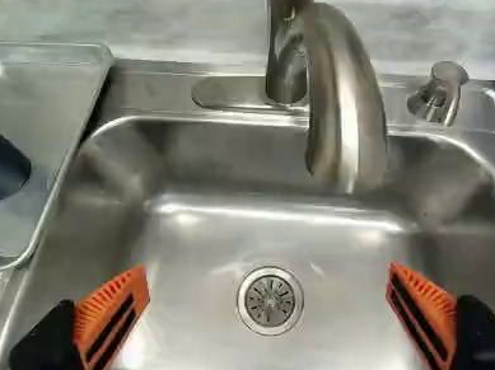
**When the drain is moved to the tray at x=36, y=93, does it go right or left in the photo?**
Left

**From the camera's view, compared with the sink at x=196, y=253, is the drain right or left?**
Right

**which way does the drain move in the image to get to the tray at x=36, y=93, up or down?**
Up

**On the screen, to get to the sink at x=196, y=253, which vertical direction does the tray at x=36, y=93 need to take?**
Down

